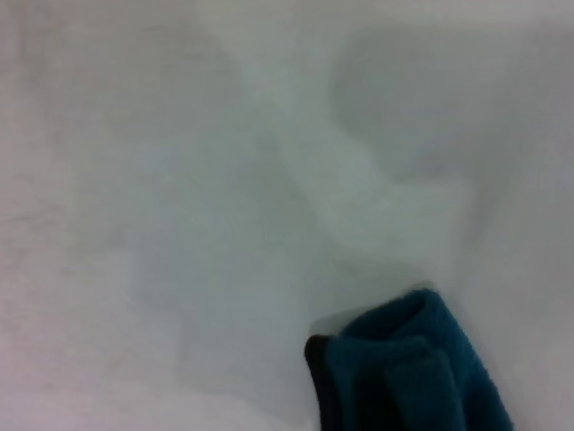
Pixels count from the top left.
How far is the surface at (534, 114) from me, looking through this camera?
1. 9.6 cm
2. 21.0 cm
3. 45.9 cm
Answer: 2. 21.0 cm
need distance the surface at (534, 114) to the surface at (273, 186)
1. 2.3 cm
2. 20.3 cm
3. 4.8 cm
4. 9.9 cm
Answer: 4. 9.9 cm
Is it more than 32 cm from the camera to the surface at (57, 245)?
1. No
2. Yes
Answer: 1. No
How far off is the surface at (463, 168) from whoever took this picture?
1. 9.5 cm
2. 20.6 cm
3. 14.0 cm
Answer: 2. 20.6 cm
